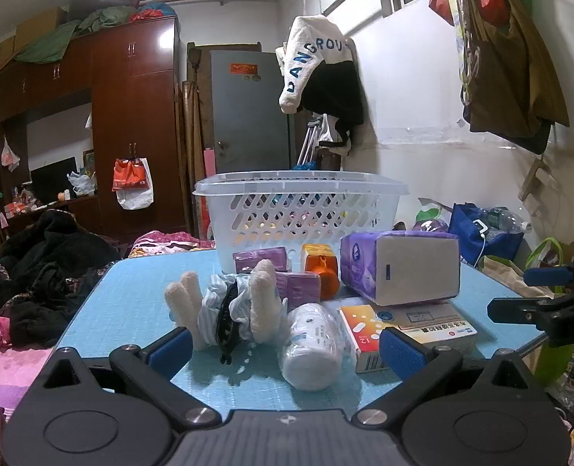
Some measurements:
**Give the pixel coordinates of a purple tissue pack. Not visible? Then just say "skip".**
[400, 266]

